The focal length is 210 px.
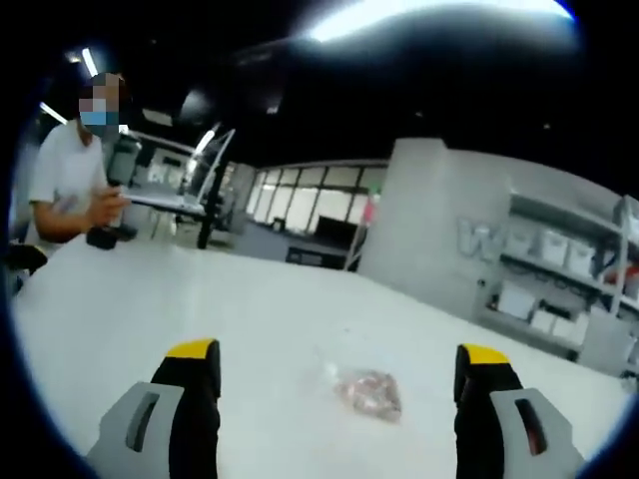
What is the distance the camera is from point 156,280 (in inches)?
11.05

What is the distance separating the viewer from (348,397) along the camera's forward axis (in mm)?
200

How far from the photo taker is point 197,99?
0.549 metres

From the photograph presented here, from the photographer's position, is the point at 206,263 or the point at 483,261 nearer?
the point at 206,263

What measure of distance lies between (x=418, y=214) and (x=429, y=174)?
581 mm

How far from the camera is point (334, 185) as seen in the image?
4.347 meters

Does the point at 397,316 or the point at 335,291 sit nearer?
the point at 397,316

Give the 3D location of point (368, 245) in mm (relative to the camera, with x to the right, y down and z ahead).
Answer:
(485, -43, 2870)

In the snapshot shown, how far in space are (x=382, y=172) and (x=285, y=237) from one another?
2.410 metres

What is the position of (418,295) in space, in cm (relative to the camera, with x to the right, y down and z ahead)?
(104.3, 57.2, 240.0)

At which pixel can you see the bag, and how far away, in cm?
[367, 391], 21.6 cm

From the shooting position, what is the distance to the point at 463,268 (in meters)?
2.139

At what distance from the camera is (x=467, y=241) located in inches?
84.71

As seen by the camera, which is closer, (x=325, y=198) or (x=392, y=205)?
(x=392, y=205)

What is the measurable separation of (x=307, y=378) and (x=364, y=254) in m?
2.706

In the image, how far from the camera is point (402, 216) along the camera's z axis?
8.705 ft

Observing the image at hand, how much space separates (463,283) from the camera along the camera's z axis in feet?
6.923

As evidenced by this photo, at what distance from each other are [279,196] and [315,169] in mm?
1266

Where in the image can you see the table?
(150, 320)
